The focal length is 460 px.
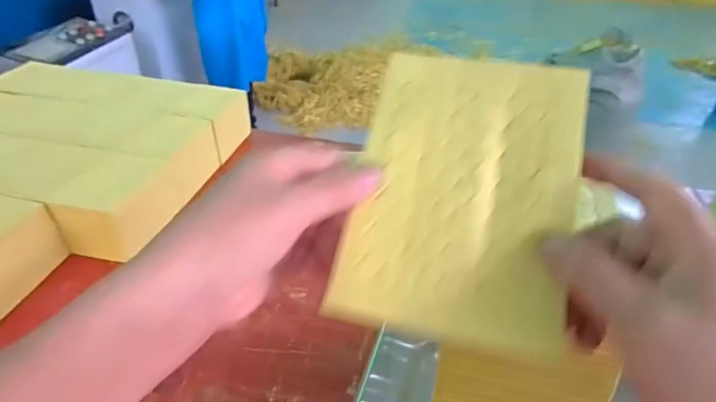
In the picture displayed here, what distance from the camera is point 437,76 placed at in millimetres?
277

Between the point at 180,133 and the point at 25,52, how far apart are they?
1393 mm

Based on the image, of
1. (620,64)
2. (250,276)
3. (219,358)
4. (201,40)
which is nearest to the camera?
(250,276)

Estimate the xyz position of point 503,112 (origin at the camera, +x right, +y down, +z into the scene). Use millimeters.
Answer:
(83, -50, 264)

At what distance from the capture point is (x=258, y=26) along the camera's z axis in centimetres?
238.9

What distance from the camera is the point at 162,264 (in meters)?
0.216

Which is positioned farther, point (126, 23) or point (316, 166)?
point (126, 23)

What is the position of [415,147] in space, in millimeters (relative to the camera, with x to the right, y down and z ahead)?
(33, -31, 264)

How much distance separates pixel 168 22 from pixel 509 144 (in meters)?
2.418

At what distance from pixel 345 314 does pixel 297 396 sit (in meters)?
0.397

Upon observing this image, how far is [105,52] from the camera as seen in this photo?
7.204ft

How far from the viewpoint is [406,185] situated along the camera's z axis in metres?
0.258

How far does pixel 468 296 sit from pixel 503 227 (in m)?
0.040

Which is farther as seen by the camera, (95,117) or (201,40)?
(201,40)

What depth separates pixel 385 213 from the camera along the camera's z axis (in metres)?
0.256

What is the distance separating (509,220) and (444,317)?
0.061m

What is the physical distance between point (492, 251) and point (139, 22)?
2.498 metres

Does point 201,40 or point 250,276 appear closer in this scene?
point 250,276

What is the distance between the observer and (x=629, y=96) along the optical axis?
2.323 meters

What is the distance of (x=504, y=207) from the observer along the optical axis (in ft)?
0.802

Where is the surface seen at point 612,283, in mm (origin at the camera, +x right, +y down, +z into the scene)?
(110, 36, 201)

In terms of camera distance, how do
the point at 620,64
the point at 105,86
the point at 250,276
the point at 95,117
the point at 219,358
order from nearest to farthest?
the point at 250,276 < the point at 219,358 < the point at 95,117 < the point at 105,86 < the point at 620,64

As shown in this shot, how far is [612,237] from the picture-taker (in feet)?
0.783
